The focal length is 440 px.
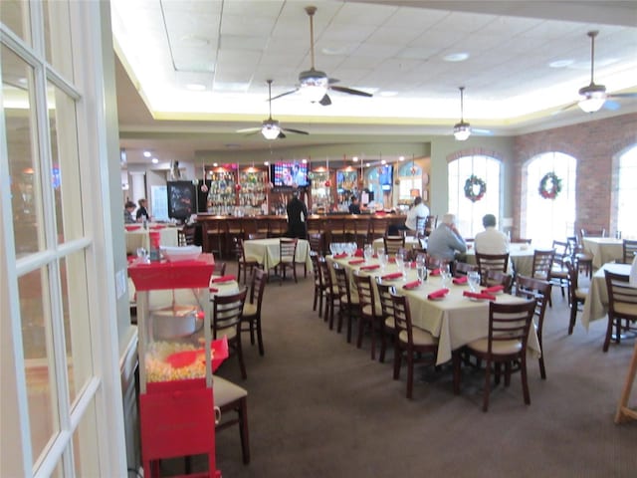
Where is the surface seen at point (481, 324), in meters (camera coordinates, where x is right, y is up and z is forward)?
(1.46, -0.76, 3.95)

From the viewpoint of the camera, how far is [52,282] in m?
1.26

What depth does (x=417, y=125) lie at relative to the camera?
11.5m

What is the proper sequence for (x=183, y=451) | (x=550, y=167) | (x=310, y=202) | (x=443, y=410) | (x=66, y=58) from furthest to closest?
(x=310, y=202) → (x=550, y=167) → (x=443, y=410) → (x=183, y=451) → (x=66, y=58)

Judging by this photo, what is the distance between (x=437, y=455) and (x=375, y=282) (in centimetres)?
222

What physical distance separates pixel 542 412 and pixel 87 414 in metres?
3.48

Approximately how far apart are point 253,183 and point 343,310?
9.26m

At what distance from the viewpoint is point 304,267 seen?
33.6 feet

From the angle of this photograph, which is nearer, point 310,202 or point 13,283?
point 13,283

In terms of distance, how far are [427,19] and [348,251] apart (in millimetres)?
3594

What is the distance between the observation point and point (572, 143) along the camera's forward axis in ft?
34.9

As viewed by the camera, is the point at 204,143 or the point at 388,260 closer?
the point at 388,260

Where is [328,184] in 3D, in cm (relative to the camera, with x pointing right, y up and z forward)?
(35, 181, 1476)

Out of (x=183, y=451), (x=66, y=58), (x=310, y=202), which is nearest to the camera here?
(x=66, y=58)

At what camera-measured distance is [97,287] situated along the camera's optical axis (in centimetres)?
156

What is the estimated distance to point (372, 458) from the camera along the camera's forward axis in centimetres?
308

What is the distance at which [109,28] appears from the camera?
258cm

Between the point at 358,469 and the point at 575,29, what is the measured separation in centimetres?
613

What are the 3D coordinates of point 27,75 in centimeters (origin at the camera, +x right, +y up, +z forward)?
(-76, 43, 116)

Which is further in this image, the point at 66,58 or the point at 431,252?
the point at 431,252

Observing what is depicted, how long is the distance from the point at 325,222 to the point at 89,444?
34.8ft

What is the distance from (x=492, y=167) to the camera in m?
13.1

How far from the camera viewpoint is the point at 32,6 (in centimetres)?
120
